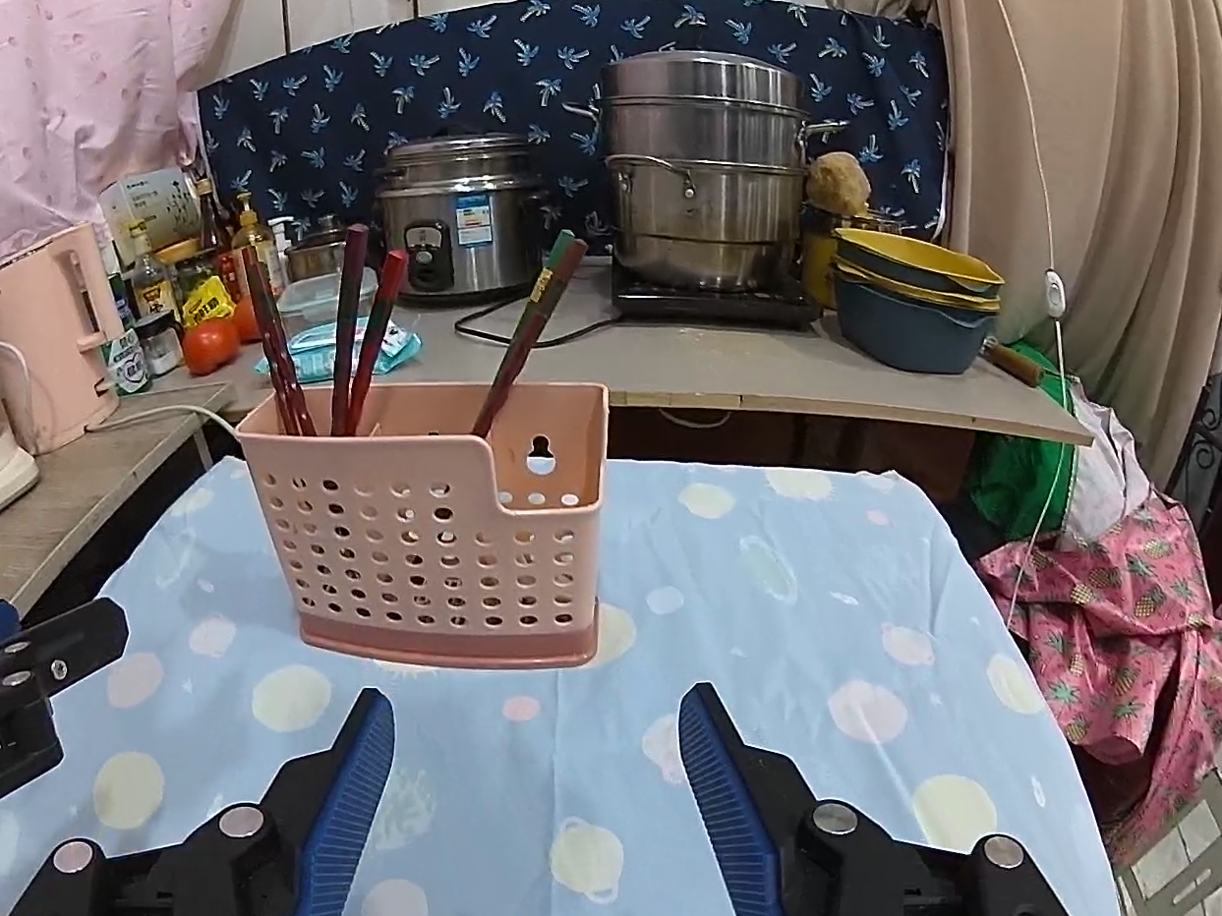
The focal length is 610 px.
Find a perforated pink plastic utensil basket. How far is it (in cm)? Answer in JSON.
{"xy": [426, 543], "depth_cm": 29.8}
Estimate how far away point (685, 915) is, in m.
0.222
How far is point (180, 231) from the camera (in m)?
0.923
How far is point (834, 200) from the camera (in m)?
0.706
